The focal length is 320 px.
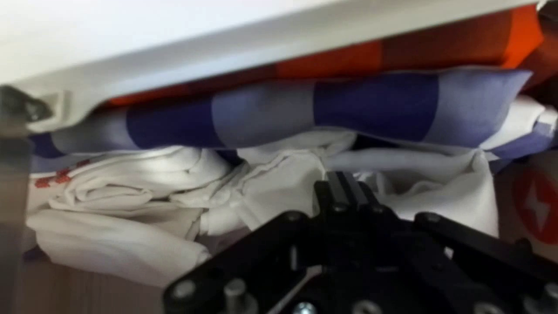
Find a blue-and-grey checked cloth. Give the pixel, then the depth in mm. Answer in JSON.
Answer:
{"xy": [265, 115], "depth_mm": 127}

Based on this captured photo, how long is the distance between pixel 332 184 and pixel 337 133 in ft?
0.096

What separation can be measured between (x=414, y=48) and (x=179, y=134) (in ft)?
0.330

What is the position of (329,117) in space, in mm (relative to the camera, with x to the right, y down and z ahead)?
(19, -15, 123)

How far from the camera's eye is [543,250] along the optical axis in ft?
0.553

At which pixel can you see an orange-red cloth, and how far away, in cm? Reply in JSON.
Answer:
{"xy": [331, 60], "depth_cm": 12.0}

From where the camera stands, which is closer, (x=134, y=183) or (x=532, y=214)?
(x=532, y=214)

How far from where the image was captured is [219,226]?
238 mm

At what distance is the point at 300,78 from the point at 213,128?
4.2 cm

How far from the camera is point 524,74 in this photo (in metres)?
0.102

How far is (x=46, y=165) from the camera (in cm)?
17.5

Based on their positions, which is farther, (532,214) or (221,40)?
(532,214)

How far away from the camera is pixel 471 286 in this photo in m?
0.079

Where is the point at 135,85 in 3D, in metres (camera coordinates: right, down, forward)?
(-0.042, -0.021, 0.093)

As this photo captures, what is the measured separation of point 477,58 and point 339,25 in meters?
0.060

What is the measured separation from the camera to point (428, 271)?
0.287 ft

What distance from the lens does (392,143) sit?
0.161 metres

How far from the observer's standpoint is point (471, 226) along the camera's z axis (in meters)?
0.150

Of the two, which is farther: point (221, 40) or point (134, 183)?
point (134, 183)
